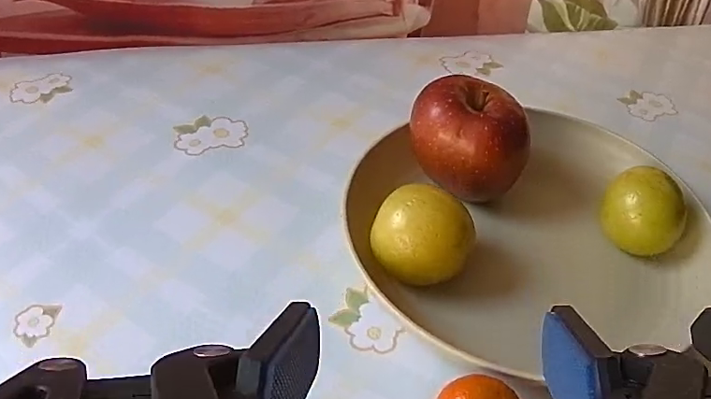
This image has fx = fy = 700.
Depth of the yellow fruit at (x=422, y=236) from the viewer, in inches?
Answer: 12
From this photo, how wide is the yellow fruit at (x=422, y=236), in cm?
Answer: 4
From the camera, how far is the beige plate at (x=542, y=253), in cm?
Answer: 36
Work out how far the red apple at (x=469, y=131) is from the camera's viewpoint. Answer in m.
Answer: 0.35
